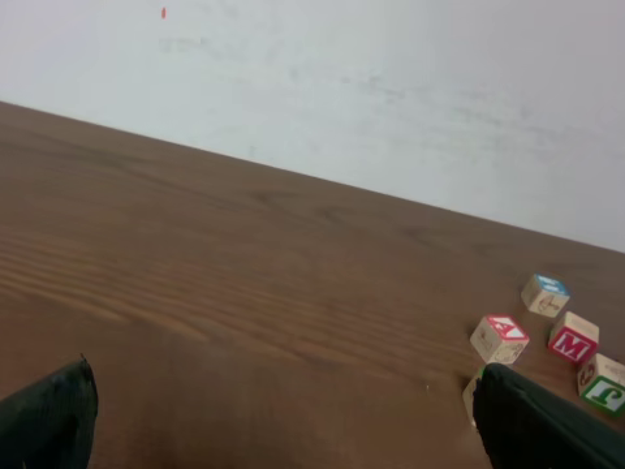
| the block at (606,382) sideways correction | right: 0.257 m |
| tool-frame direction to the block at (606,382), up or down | down |
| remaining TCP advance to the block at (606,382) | 0.180 m |
